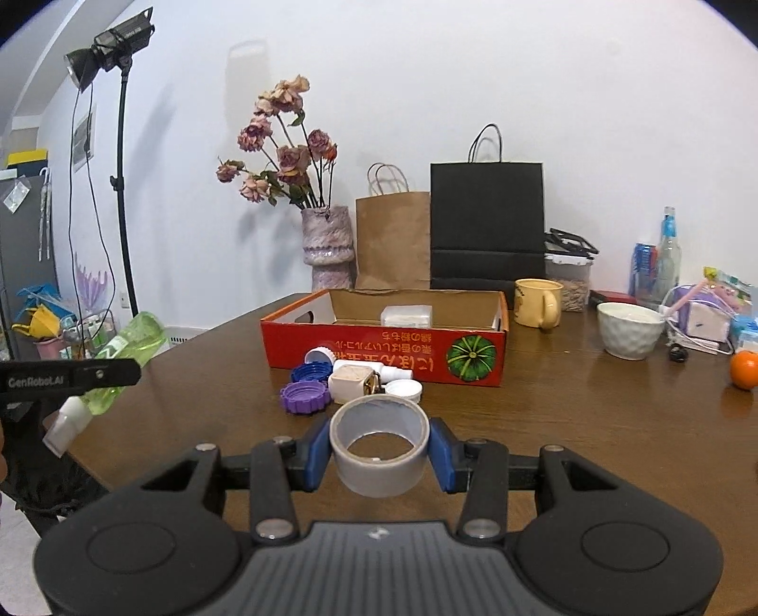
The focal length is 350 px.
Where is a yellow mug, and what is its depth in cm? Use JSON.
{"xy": [538, 298], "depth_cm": 58.8}
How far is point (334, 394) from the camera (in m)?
0.389
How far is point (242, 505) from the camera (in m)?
0.244
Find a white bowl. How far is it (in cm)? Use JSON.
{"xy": [630, 330], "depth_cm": 41.8}
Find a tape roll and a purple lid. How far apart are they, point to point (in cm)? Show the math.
Tape roll: pixel (380, 413), depth ≈ 15.4 cm
Purple lid: pixel (306, 396), depth ≈ 37.0 cm
Gap across the image ≈ 8.3 cm
Depth gap = 37.0 - 15.4 = 21.6 cm
Straight-line distance = √(gap across the image² + depth gap²) = √(8.3² + 21.6²) = 23.1 cm
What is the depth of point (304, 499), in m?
0.255
